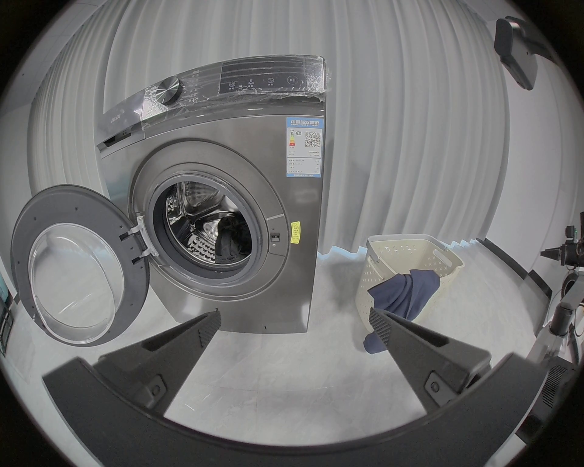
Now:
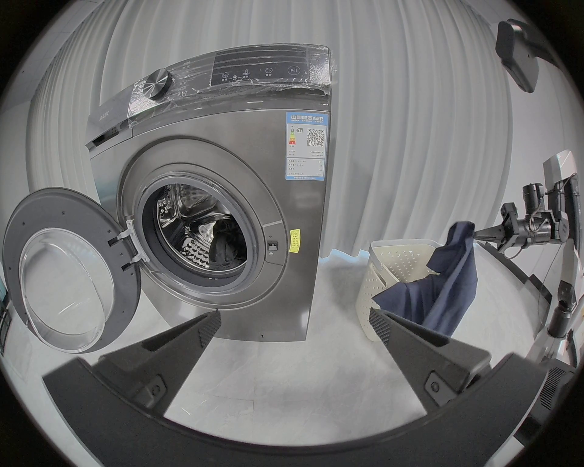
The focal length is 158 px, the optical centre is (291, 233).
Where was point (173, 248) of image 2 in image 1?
[180, 243]
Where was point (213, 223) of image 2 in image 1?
[217, 221]
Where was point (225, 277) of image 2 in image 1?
[230, 270]
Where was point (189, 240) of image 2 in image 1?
[194, 237]
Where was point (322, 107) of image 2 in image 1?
[318, 112]
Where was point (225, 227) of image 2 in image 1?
[229, 224]
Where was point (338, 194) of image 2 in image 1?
[337, 192]
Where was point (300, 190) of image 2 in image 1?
[299, 187]
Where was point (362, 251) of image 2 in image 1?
[361, 248]
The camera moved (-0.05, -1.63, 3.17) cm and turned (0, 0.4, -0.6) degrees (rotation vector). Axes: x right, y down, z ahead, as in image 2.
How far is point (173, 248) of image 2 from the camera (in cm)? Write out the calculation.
Match in image 1: (180, 243)
Lens distortion: too large to triangulate
Estimated depth ≈ 42.1 cm
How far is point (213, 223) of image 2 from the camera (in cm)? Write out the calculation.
Match in image 1: (217, 221)
Lens distortion: small
With the camera's turn undone = (217, 221) rotated by (0, -0.4, 0.6) degrees = (216, 220)
Shift in x = 216 − 213 = 3 px, too small to triangulate
Estimated depth ≈ 60.9 cm
